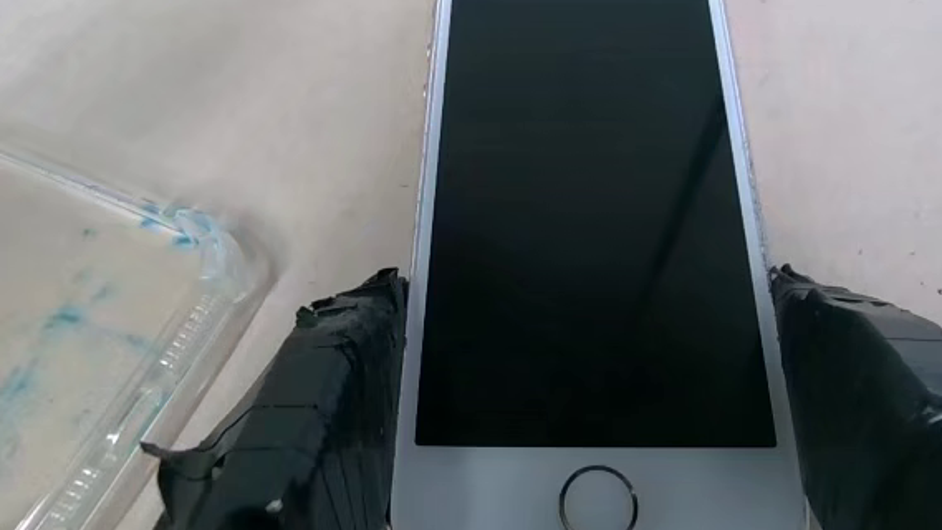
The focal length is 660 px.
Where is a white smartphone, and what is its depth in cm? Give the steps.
Position in the image: (588, 224)
Endpoints: (413, 255), (764, 255)
Span in pixels = 764 - 413 = 351 px
True span ~ 5.4 cm
Distance from the camera = focal length * true span / span in pixels = 660 * 5.4 / 351 = 10.2 cm
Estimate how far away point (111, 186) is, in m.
0.109
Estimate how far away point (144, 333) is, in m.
0.097
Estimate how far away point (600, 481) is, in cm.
8.4
